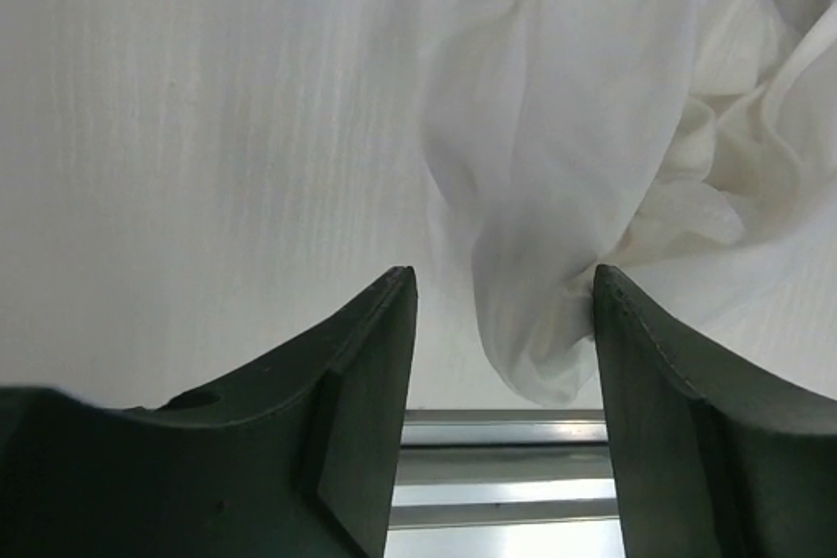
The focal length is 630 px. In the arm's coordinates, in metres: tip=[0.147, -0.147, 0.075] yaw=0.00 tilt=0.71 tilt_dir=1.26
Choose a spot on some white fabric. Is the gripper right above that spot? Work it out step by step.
White fabric: pixel (628, 112)
Where the gripper would land: (489, 267)
Error right in the image ≈ 0.036 m
Error up in the image ≈ 0.039 m
Image right, in the arm's axes = (cos(yaw), sin(yaw)) = (cos(0.00), sin(0.00)) = (1.000, 0.000)
Image up, in the arm's axes = (-sin(yaw), cos(yaw)) = (0.000, 1.000)
Move = error right × image right + error up × image up = 0.036 × (1.000, 0.000) + 0.039 × (0.000, 1.000) = (0.036, 0.039) m
Goal = tip + move = (0.147, -0.147) + (0.036, 0.039) = (0.183, -0.108) m
Distance to move = √(0.036² + 0.039²) = 0.053 m
Lined up (within 0.02 m)? 0.053 ≥ 0.02, so no
